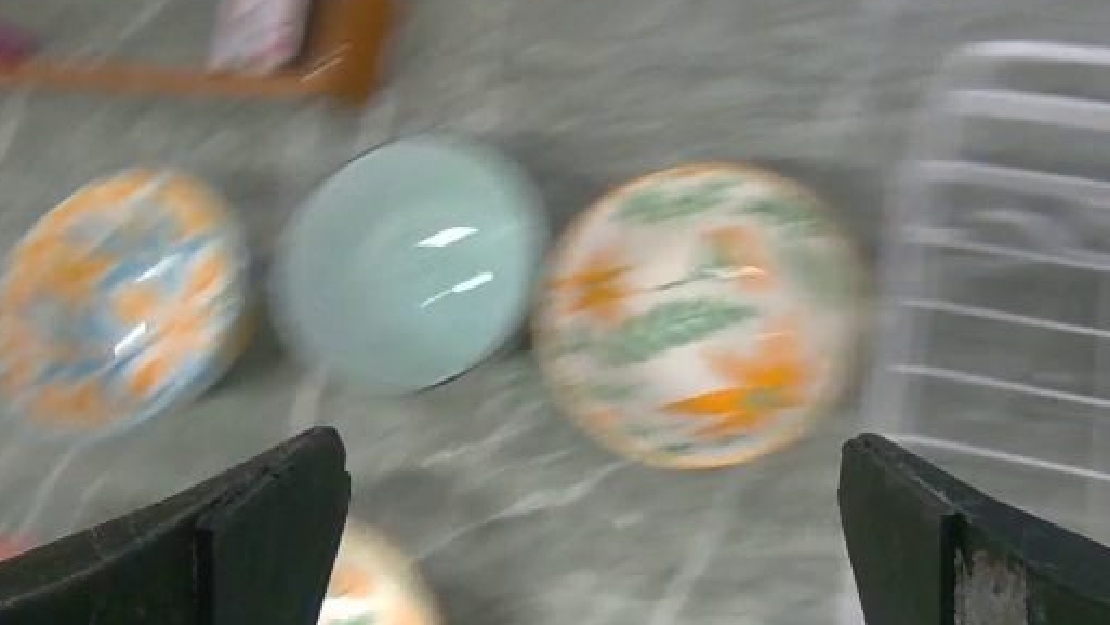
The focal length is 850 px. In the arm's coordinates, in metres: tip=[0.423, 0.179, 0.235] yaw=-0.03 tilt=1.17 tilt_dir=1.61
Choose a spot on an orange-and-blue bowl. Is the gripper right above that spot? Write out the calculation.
Orange-and-blue bowl: pixel (120, 297)
Going straight down, the gripper lands at: (703, 528)
Offset right in the picture ≈ -0.286 m
Offset up in the picture ≈ 0.113 m
Picture right, in the arm's axes = (cos(yaw), sin(yaw)) = (cos(-0.03), sin(-0.03)) = (1.000, -0.030)
Picture up, in the arm's axes = (-sin(yaw), cos(yaw)) = (0.030, 1.000)
Move = offset right × picture right + offset up × picture up = -0.286 × (1.000, -0.030) + 0.113 × (0.030, 1.000) = (-0.283, 0.122) m
Target = tip + move = (0.423, 0.179) + (-0.283, 0.122) = (0.140, 0.301) m
Distance to move = √((-0.283)² + 0.122²) = 0.308 m
Lined up (within 0.02 m)? 0.308 ≥ 0.02, so no
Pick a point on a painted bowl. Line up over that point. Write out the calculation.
Painted bowl: pixel (697, 327)
Going straight down, the gripper lands at: (703, 528)
Offset right in the picture ≈ 0.000 m
Offset up in the picture ≈ 0.087 m
Picture right, in the arm's axes = (cos(yaw), sin(yaw)) = (cos(-0.03), sin(-0.03)) = (1.000, -0.030)
Picture up, in the arm's axes = (-sin(yaw), cos(yaw)) = (0.030, 1.000)
Move = offset right × picture right + offset up × picture up = 0.000 × (1.000, -0.030) + 0.087 × (0.030, 1.000) = (0.003, 0.087) m
Target = tip + move = (0.423, 0.179) + (0.003, 0.087) = (0.426, 0.266) m
Distance to move = √(0.003² + 0.087²) = 0.087 m
Lined up to begin with (within 0.02 m)? 0.087 ≥ 0.02, so no
